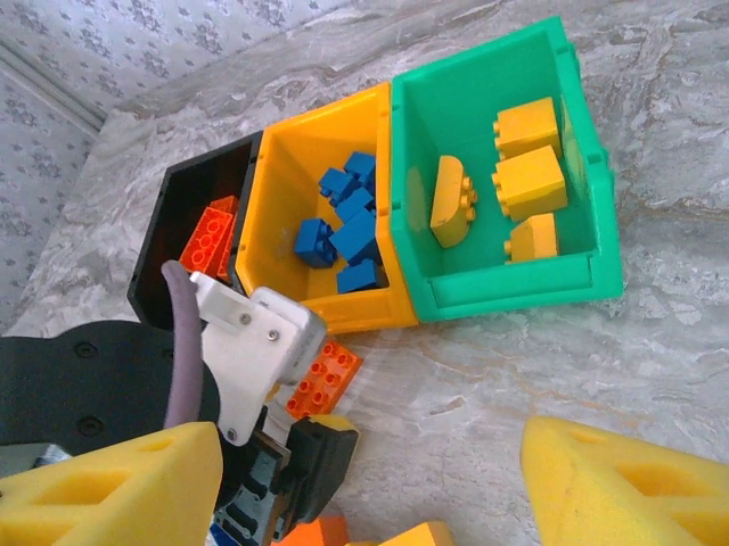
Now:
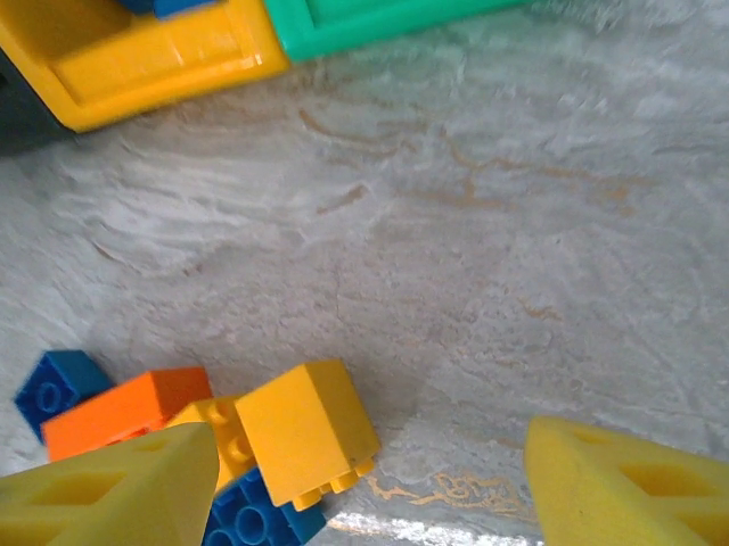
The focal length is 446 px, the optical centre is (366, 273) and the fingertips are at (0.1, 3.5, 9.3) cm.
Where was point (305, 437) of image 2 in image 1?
out of view
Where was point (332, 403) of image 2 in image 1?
out of view
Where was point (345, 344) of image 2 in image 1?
[448, 510]
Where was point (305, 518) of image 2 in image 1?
out of view
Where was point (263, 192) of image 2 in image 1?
[393, 395]
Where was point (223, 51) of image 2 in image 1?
[378, 313]
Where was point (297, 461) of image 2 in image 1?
out of view
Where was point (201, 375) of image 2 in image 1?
[343, 524]
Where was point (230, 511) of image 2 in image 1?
out of view
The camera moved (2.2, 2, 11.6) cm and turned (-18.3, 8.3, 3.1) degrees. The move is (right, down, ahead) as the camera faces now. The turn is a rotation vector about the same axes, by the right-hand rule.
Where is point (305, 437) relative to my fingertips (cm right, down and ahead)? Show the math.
In image 1: out of view, so can't triangulate
Depth by eye ≈ 14.8 cm
Right of the camera = (x − centre x) × depth ÷ focal length = (305 − 366) × 14.8 ÷ 446 = -2.0 cm
Down from the camera = (y − centre y) × depth ÷ focal length = (437 − 273) × 14.8 ÷ 446 = 5.4 cm
Offset = (right, down, depth) − fingertips = (-2.0, 5.4, 14.8) − (0.1, 3.5, 9.3) = (-2.1, 1.9, 5.5) cm
Between the fingers? no
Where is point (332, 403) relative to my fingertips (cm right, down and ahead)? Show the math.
In image 1: out of view, so can't triangulate
Depth by eye ≈ 15.3 cm
Right of the camera = (x − centre x) × depth ÷ focal length = (332 − 366) × 15.3 ÷ 446 = -1.2 cm
Down from the camera = (y − centre y) × depth ÷ focal length = (403 − 273) × 15.3 ÷ 446 = 4.5 cm
Offset = (right, down, depth) − fingertips = (-1.2, 4.5, 15.3) − (0.1, 3.5, 9.3) = (-1.3, 1.0, 6.0) cm
Between the fingers? no
